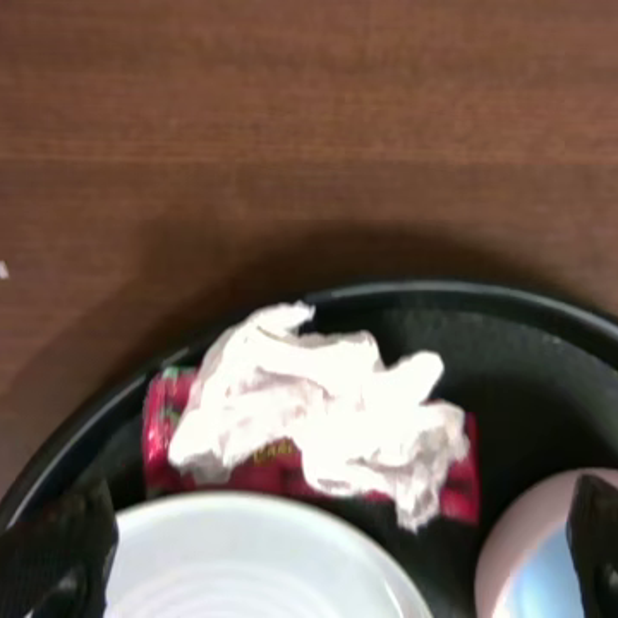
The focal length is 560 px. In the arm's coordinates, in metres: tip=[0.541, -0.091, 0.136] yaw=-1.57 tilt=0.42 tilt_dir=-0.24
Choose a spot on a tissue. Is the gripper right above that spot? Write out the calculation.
Tissue: at (311, 404)
Going straight down, the gripper lands at: (312, 389)
Gap right in the image ≈ 0.000 m
Gap up in the image ≈ -0.006 m
Image right, in the arm's axes = (cos(yaw), sin(yaw)) = (cos(-1.57), sin(-1.57)) = (0.001, -1.000)
Image up, in the arm's axes = (-sin(yaw), cos(yaw)) = (1.000, 0.001)
Move = gap right × image right + gap up × image up = 0.000 × (0.001, -1.000) + (-0.006) × (1.000, 0.001) = (-0.006, 0.000) m
New position = tip + move = (0.541, -0.091) + (-0.006, 0.000) = (0.535, -0.091) m
Length of the move = √((-0.006)² + 0.000²) = 0.006 m
Lined up (within 0.02 m)? 0.006 < 0.02, so yes
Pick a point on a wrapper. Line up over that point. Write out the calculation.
Wrapper: at (162, 438)
Going straight down, the gripper lands at: (312, 389)
Gap right in the image ≈ -0.056 m
Gap up in the image ≈ -0.020 m
Image right, in the arm's axes = (cos(yaw), sin(yaw)) = (cos(-1.57), sin(-1.57)) = (0.001, -1.000)
Image up, in the arm's axes = (-sin(yaw), cos(yaw)) = (1.000, 0.001)
Move = gap right × image right + gap up × image up = -0.056 × (0.001, -1.000) + (-0.020) × (1.000, 0.001) = (-0.020, 0.056) m
New position = tip + move = (0.541, -0.091) + (-0.020, 0.056) = (0.521, -0.035) m
Length of the move = √((-0.020)² + 0.056²) = 0.059 m
Lined up before the move (within 0.02 m)? 0.059 ≥ 0.02, so no
